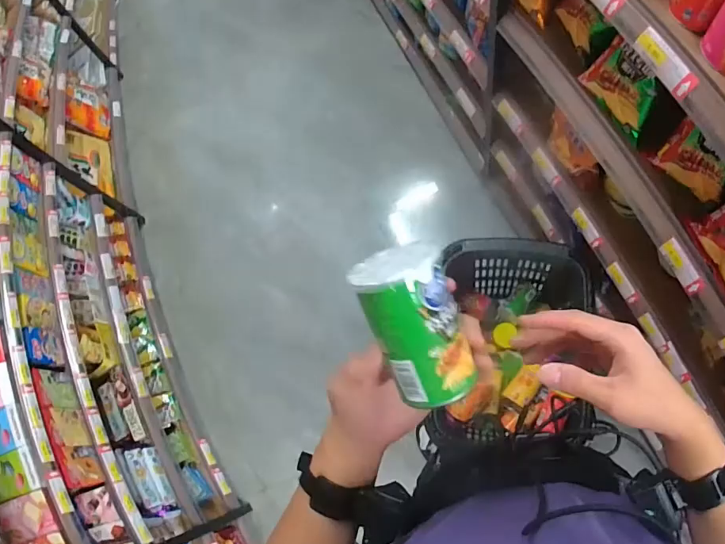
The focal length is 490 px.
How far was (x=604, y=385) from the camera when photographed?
1.102ft

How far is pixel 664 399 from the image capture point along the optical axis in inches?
12.60

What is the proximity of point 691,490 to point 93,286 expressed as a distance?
5.749 ft

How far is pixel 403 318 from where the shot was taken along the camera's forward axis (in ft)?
1.108

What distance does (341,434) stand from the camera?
420 mm

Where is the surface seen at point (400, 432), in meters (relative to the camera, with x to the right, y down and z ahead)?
(0.030, 0.149, 0.437)

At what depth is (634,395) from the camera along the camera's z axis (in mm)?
329

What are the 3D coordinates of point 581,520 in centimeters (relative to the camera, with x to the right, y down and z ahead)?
(17.9, 23.0, 36.6)

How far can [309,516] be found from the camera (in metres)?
0.422

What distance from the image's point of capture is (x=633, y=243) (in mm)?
931

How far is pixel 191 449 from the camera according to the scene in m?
1.602

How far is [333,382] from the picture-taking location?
0.395m

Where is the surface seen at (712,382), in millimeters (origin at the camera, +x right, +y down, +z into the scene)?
(735, 262, 835)
